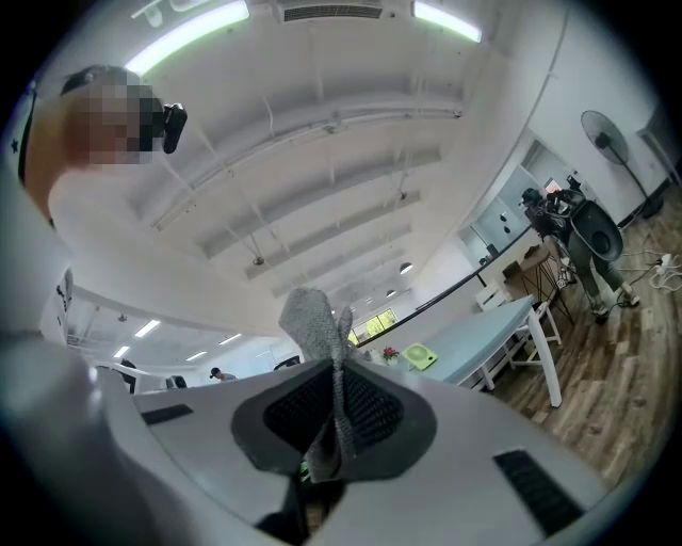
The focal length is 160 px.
straight-line distance the spot at pixel x=391, y=321 to the cloth at x=321, y=351 ... 6.81 m
the spot at pixel x=391, y=321 camera range ... 6.32 m
the spot at pixel x=227, y=215 or the cloth at x=321, y=351 in front ... the cloth at x=321, y=351
depth to the fan at x=419, y=355 ... 0.76 m
the spot at pixel x=480, y=241 farther than the spot at pixel x=422, y=335 by ... 2.99 m
more distant of the spot at pixel x=306, y=328 / the spot at pixel x=353, y=143 ... the spot at pixel x=353, y=143
estimated 3D distance, the fan at x=419, y=355 to the spot at pixel x=306, y=328 ... 0.87 m
